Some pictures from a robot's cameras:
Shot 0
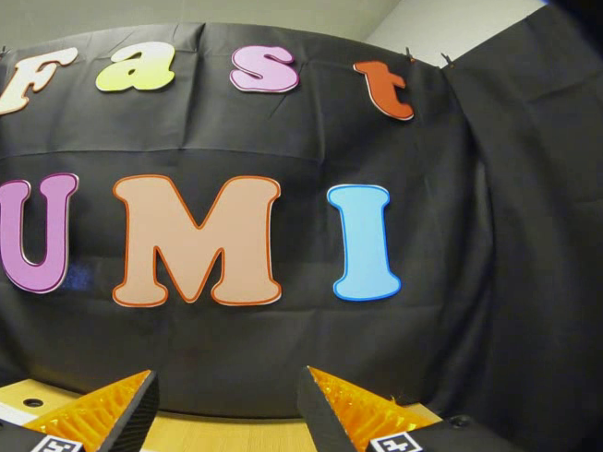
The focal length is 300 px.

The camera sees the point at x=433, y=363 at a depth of 65 centimetres.
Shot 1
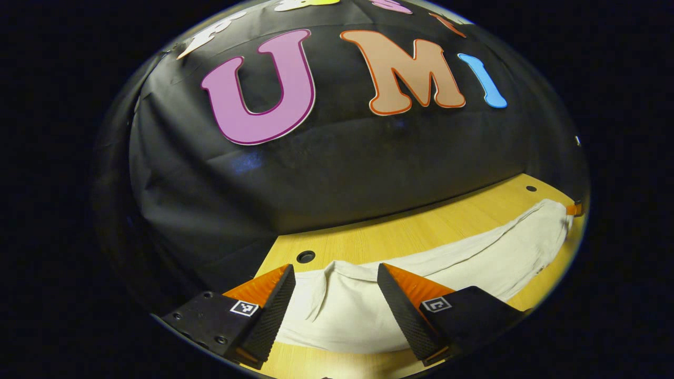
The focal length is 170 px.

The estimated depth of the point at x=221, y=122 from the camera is 30 centimetres.
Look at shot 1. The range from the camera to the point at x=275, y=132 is 33 centimetres.
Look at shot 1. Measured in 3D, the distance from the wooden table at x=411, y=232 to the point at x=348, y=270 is 21 centimetres.
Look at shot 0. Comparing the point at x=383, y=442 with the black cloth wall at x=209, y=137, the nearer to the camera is the point at x=383, y=442.
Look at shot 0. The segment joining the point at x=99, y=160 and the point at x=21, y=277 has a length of 35 centimetres.
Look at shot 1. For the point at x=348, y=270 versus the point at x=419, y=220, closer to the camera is the point at x=348, y=270.
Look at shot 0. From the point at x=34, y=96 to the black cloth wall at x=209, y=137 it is 53 centimetres.
